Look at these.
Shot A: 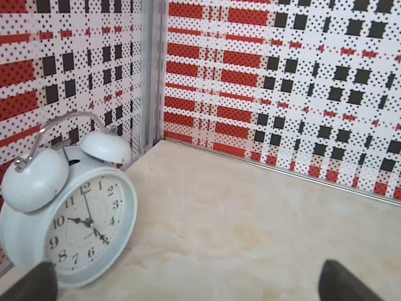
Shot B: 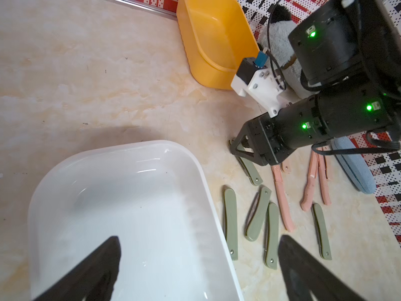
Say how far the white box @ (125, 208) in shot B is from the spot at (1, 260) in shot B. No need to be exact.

around 0.11 m

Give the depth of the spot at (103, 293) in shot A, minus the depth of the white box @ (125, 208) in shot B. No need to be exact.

0.05 m

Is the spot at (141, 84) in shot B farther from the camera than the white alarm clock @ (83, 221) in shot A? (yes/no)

yes

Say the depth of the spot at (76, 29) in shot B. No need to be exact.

around 0.28 m

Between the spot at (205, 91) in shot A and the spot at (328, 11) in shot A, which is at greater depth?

the spot at (205, 91) in shot A

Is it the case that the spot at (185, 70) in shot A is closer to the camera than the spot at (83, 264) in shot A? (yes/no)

no

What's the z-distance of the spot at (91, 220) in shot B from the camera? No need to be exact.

around 0.20 m

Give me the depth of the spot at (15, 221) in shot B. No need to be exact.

around 0.17 m

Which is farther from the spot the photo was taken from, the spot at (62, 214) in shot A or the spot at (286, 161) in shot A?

the spot at (286, 161) in shot A

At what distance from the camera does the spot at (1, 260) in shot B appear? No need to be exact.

around 0.16 m

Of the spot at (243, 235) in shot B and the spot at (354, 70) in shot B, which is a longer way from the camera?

the spot at (243, 235) in shot B

